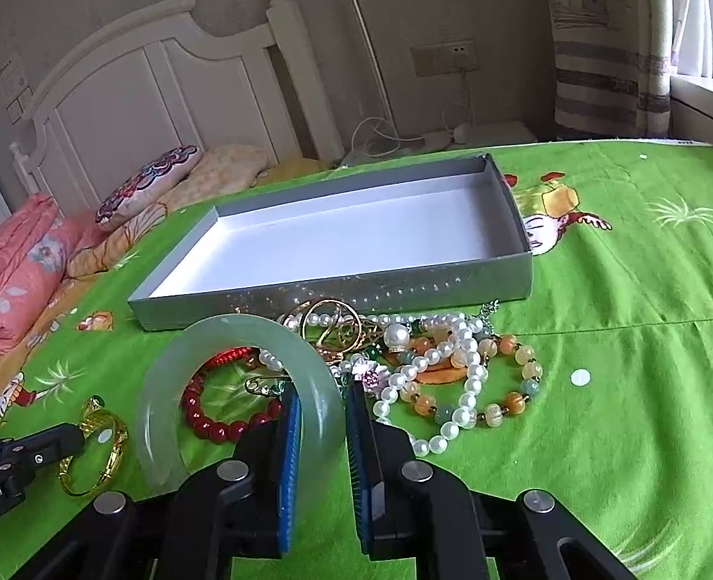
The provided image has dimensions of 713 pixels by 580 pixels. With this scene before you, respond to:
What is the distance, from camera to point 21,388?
267mm

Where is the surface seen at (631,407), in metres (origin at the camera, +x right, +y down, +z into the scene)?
(0.126, 0.051, 0.142)

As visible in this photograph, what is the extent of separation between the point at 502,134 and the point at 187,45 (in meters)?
0.939

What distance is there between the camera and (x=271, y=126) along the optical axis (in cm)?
109.2

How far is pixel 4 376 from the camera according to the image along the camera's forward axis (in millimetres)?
648

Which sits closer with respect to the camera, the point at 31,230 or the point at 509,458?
the point at 509,458

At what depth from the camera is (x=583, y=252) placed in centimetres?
23.4

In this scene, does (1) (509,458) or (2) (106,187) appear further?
(2) (106,187)

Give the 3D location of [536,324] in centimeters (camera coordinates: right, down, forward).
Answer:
(9.8, 1.8, 19.8)

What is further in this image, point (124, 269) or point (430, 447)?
point (124, 269)

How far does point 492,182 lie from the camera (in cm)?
33.1

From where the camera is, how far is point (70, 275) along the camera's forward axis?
97.6cm

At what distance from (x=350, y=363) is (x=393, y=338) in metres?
0.026

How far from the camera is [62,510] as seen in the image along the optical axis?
16.0cm

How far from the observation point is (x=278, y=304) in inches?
9.79

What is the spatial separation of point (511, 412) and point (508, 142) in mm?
841

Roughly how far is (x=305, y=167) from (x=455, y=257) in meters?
0.864
